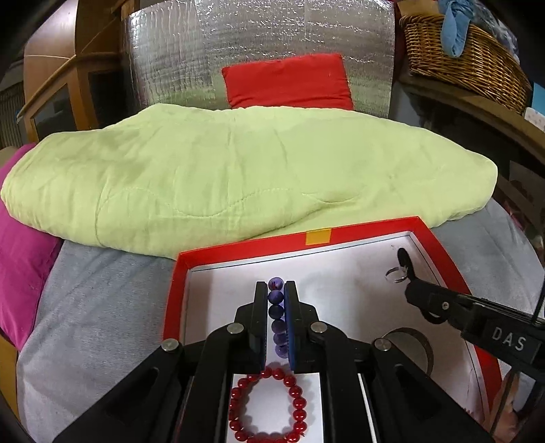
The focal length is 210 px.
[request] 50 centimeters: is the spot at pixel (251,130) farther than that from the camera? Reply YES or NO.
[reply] NO
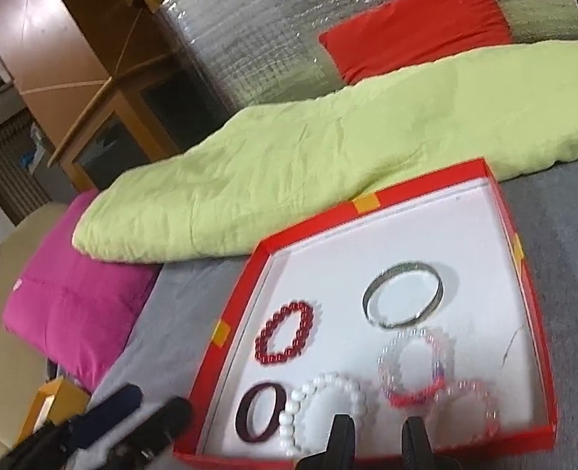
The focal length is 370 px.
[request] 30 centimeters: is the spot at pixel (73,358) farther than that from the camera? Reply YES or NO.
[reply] YES
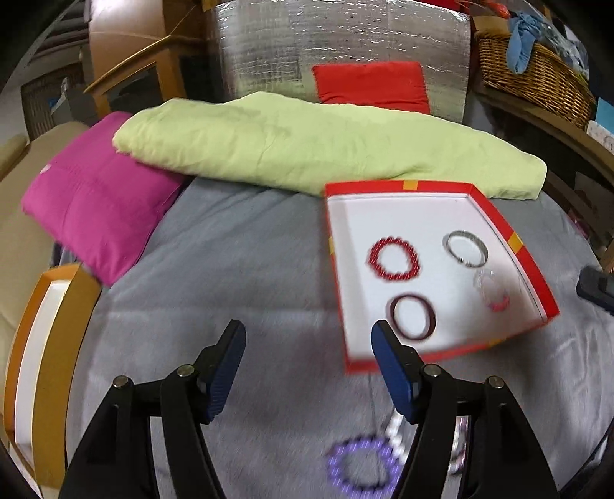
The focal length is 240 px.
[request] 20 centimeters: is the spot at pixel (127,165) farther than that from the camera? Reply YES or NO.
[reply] YES
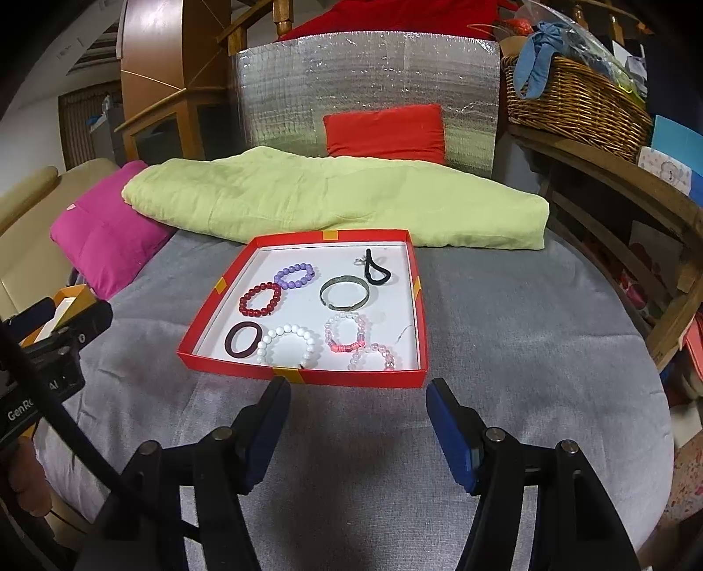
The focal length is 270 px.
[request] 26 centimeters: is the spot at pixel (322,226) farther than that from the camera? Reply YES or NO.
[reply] YES
